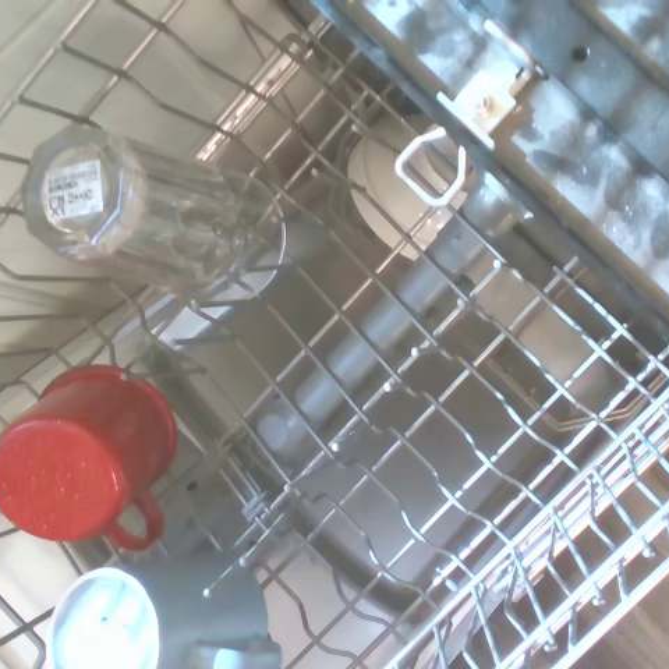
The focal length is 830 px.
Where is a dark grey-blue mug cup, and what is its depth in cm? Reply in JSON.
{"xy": [149, 622], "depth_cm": 42.1}
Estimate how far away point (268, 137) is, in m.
0.560
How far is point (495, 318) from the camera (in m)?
0.518
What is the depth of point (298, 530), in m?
0.551
